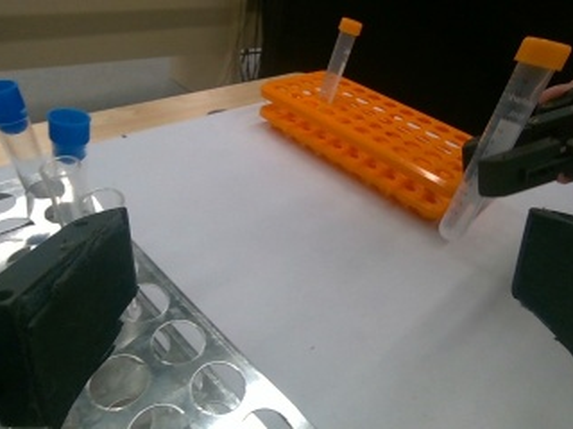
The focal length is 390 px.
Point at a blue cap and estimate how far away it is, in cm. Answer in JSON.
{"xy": [68, 120], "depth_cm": 15.9}
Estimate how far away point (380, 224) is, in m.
0.34
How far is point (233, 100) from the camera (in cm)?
55.1
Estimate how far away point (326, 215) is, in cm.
34.3
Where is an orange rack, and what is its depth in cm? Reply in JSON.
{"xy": [398, 147], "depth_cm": 36.3}
